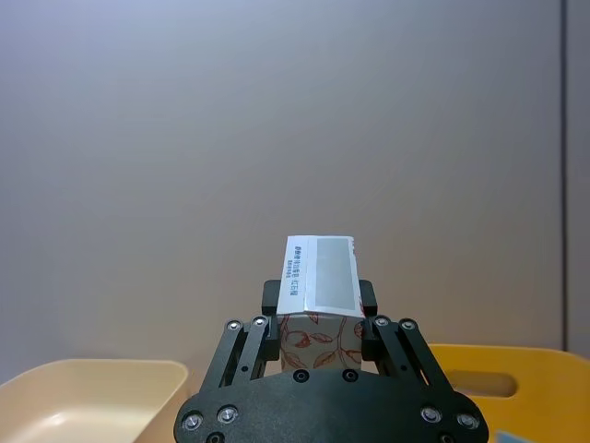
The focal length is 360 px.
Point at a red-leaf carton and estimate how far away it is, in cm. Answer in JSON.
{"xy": [320, 314], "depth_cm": 14.7}
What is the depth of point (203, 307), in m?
0.485
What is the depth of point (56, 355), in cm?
55.6
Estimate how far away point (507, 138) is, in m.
0.381
